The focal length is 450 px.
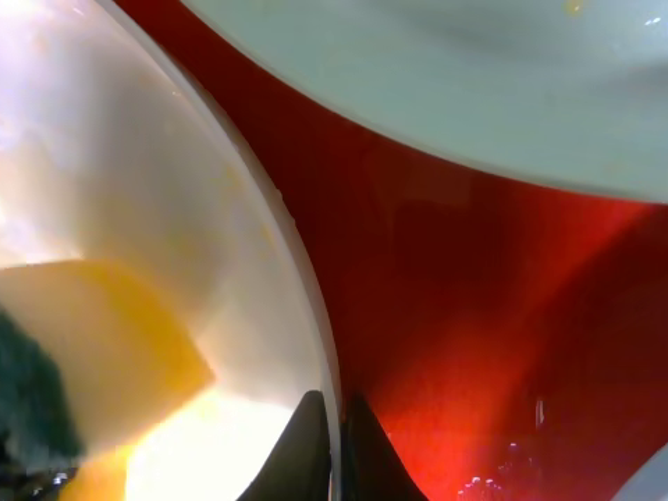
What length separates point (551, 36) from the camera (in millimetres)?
65

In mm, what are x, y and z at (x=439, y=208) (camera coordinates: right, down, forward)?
(19, -8, 82)

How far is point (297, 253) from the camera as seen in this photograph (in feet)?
0.30

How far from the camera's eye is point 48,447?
0.238 ft

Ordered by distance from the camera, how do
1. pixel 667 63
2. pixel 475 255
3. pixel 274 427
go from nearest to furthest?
pixel 667 63 < pixel 475 255 < pixel 274 427

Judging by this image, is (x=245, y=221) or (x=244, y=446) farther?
(x=244, y=446)

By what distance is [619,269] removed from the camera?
0.244 feet

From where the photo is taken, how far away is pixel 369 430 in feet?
0.24

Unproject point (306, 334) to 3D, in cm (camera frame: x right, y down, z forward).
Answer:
(-0.6, 1.8, 9.6)

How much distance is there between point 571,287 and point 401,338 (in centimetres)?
3.3

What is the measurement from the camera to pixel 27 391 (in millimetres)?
71

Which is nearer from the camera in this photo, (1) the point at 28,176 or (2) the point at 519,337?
(2) the point at 519,337

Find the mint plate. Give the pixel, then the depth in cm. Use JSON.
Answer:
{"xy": [521, 70], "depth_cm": 6.6}

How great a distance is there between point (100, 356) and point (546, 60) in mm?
88

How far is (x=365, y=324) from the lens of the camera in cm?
9.4

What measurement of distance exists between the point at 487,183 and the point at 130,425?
77mm

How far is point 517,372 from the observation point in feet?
0.28

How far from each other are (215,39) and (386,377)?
0.08 m
